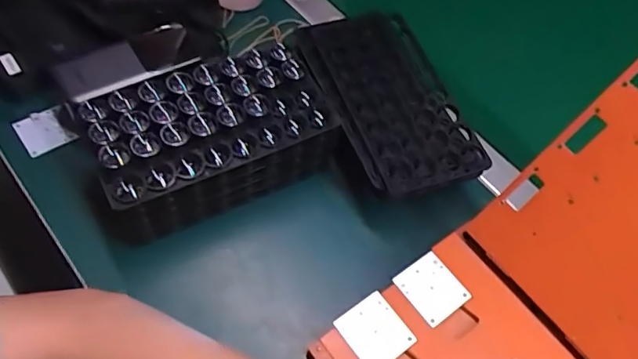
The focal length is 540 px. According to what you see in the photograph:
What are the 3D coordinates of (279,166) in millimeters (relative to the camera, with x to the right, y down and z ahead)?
(-32, -10, 436)

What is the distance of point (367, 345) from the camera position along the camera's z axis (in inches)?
15.55

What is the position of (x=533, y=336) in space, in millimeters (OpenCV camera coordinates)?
(164, 120, 411)

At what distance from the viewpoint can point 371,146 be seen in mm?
448

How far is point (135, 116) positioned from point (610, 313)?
0.381 meters

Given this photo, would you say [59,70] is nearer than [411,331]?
No

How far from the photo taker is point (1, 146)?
46.8 cm

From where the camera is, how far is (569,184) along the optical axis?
1.312 feet

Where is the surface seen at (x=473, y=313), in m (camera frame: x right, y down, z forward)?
(0.121, 0.104, 0.421)

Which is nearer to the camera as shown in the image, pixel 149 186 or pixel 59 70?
pixel 149 186

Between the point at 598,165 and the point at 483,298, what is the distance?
13.1 cm

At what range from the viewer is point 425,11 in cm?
113.6

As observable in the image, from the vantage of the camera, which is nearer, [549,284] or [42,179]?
[549,284]

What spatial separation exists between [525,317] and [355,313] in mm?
134

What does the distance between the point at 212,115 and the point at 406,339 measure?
0.227 meters

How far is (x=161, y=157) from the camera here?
40.8 cm

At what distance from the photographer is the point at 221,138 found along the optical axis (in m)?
0.423

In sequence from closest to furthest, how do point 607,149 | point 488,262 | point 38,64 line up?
point 607,149
point 488,262
point 38,64

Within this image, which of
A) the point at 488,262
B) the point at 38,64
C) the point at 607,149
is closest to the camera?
the point at 607,149

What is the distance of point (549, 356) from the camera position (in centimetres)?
40.4

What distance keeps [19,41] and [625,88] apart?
48.9cm

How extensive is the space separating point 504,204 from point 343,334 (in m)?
0.161

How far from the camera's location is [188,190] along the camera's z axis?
41.8 centimetres
